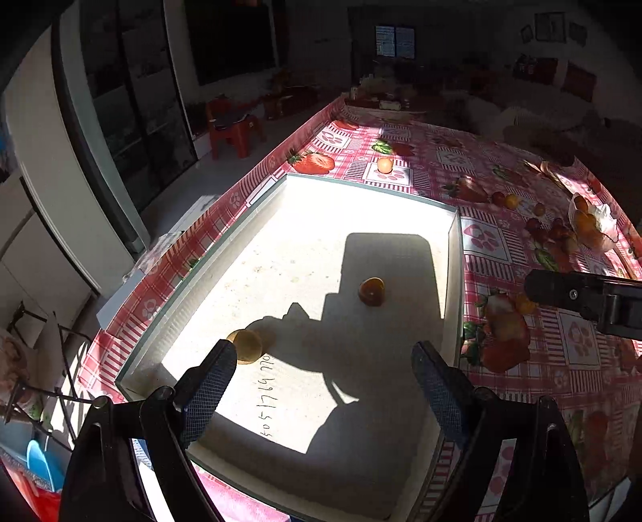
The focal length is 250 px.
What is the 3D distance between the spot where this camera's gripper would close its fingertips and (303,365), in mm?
47

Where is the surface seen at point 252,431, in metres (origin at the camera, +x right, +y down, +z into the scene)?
(-0.046, 0.102, 0.134)

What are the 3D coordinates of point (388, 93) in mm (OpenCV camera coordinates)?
(513, -1428, 1526)

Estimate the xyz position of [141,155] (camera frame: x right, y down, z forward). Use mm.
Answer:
(-1255, -818, 1224)

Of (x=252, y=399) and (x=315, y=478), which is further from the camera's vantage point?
(x=252, y=399)

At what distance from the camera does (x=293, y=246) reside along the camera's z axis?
24.3 centimetres

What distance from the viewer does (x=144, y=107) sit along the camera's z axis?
1079mm

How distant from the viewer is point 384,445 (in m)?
0.125

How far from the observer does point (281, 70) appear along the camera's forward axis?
288.4cm

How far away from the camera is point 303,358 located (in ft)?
0.551

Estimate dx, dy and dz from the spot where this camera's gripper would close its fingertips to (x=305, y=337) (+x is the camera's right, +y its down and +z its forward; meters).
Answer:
(-0.013, 0.012, 0.048)

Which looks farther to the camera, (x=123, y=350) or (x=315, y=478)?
(x=123, y=350)

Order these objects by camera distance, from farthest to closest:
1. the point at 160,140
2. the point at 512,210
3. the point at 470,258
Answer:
the point at 160,140, the point at 512,210, the point at 470,258

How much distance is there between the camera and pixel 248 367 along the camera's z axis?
0.164 m

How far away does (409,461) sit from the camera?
116 millimetres

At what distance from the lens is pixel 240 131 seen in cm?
166.0

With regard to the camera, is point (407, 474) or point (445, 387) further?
point (407, 474)

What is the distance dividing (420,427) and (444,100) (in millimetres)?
3938

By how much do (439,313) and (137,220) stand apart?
1400mm

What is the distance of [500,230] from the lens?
257mm

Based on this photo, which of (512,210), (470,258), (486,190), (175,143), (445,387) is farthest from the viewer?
(175,143)

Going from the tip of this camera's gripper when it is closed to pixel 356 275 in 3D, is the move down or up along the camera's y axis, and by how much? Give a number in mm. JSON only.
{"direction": "up", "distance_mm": 34}

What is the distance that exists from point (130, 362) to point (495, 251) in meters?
0.364

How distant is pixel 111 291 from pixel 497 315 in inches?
58.24

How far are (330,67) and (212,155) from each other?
3.179 metres

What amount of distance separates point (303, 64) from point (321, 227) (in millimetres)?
4490

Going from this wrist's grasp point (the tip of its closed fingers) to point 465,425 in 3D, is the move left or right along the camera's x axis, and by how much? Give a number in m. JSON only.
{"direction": "right", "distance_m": 0.043}
